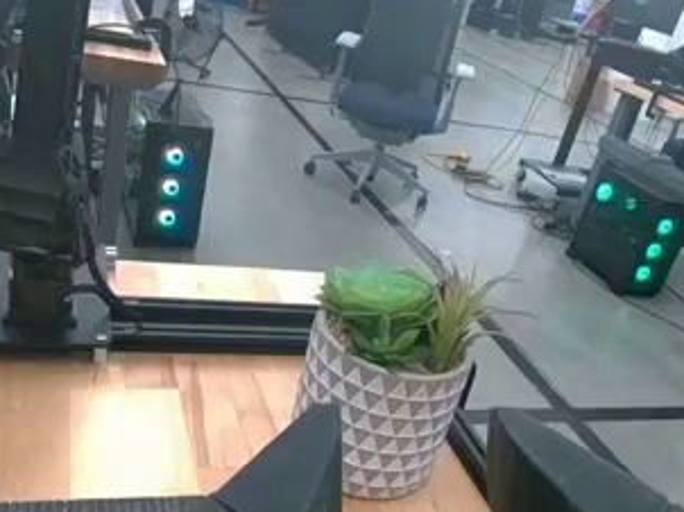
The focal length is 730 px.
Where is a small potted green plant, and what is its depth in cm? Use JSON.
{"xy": [395, 329], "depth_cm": 55.0}
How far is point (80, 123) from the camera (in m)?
0.59
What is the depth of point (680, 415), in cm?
258.7
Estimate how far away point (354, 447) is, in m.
0.56
